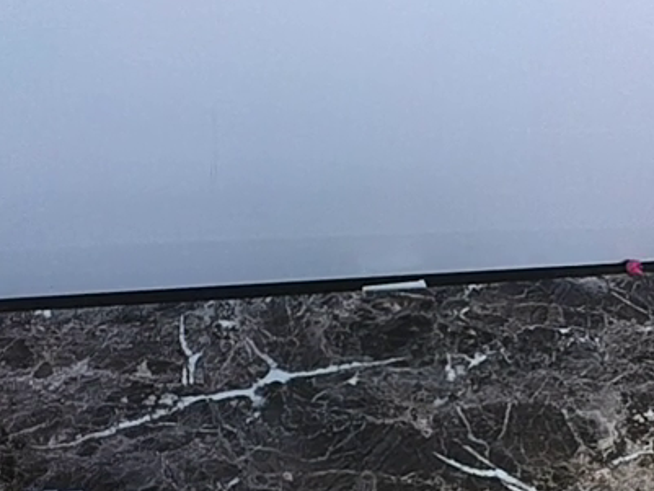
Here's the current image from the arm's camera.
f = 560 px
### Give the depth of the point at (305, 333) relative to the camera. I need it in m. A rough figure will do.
Maybe 0.45 m.

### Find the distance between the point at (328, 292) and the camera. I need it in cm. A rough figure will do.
49 cm.

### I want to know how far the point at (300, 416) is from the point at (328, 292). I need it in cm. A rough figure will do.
Roughly 13 cm in a straight line.

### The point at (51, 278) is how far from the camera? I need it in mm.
Its depth is about 478 mm.

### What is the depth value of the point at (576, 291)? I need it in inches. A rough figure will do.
Its depth is about 20 in.

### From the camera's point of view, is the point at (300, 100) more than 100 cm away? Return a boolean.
false

